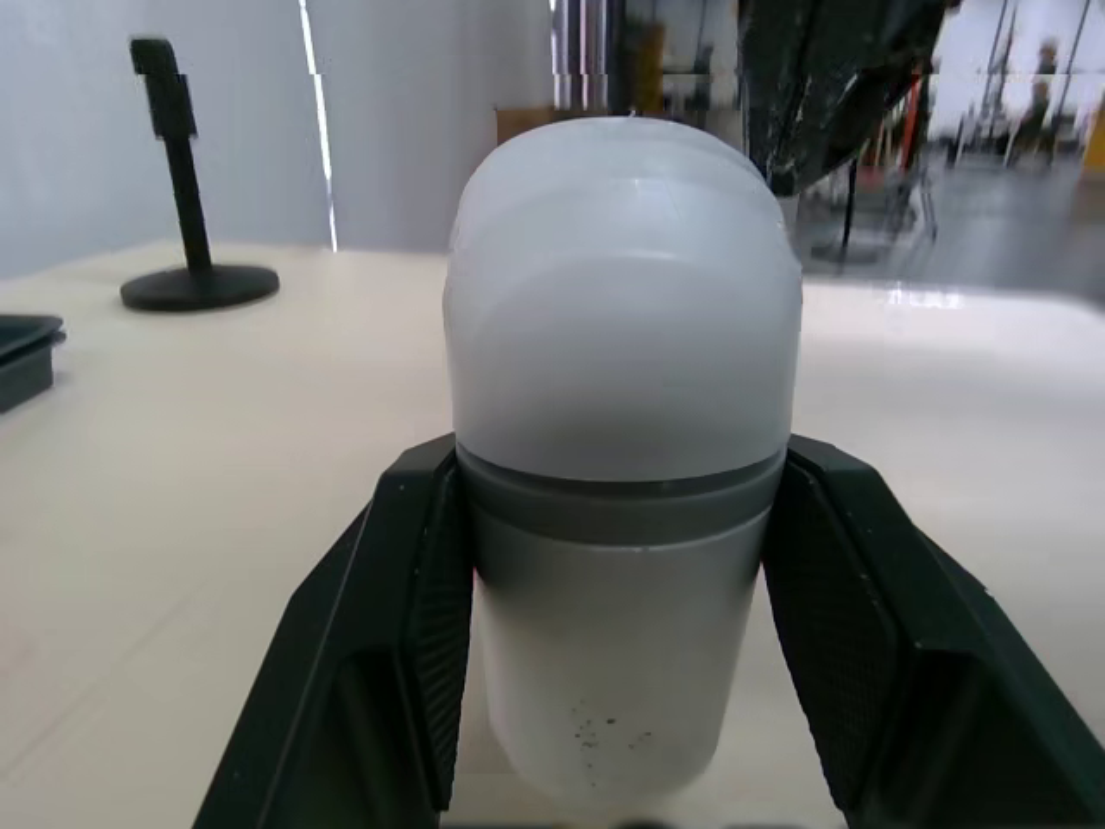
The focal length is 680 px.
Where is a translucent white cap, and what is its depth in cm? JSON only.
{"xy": [624, 285], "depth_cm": 6.8}
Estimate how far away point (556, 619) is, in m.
0.082
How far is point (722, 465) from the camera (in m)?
0.073
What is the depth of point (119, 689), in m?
0.160
